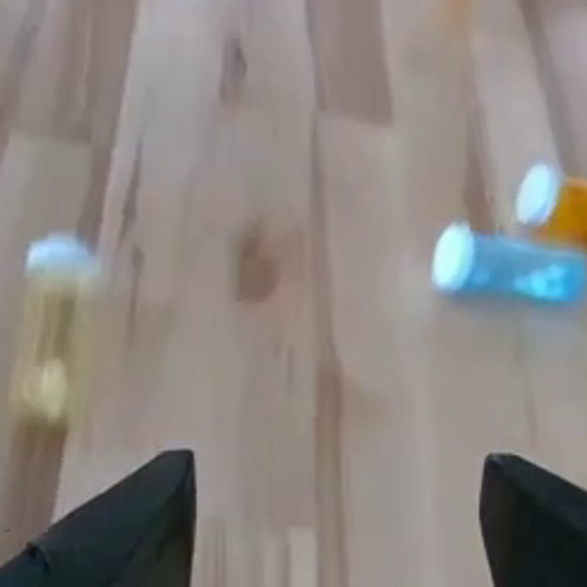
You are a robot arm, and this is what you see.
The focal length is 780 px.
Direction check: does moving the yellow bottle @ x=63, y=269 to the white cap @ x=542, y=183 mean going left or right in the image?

Right

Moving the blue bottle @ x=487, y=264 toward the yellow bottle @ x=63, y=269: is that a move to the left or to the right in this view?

Left

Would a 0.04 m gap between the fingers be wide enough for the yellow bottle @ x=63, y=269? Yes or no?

Yes

